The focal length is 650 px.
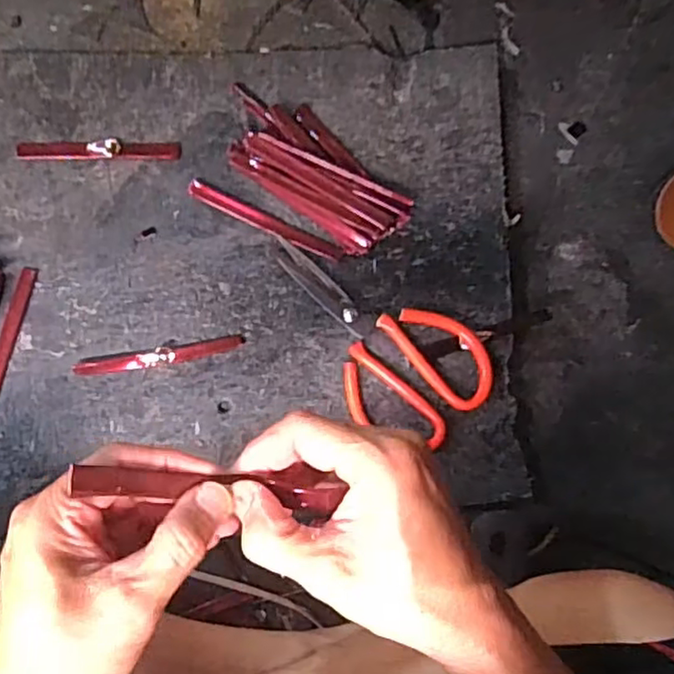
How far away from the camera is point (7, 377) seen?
1.746 ft

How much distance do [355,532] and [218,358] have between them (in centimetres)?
32.2

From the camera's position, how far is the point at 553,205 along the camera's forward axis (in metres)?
0.65

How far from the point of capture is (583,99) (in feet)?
2.23

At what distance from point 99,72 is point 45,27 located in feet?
0.25

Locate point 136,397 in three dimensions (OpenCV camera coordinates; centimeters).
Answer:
(-17.3, 5.3, 54.2)

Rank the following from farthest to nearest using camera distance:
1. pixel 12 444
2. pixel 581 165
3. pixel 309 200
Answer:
1. pixel 581 165
2. pixel 309 200
3. pixel 12 444

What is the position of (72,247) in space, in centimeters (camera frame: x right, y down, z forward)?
(-23.4, -7.6, 57.1)

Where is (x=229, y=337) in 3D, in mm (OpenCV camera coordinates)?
(-95, 3, 568)

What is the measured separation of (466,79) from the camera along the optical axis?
0.63 meters

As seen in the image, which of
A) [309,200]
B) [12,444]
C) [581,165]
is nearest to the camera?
[12,444]

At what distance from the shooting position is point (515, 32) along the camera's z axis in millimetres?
684

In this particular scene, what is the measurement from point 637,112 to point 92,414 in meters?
0.57

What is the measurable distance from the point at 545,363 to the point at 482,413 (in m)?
0.09

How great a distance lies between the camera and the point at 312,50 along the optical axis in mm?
641

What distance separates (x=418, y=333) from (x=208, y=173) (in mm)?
232

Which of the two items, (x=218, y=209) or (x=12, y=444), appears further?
(x=218, y=209)

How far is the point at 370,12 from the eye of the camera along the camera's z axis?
2.226ft

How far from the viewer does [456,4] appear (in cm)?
69.2

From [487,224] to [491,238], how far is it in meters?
0.01

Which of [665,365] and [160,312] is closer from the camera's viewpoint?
[160,312]

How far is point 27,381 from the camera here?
0.54 metres
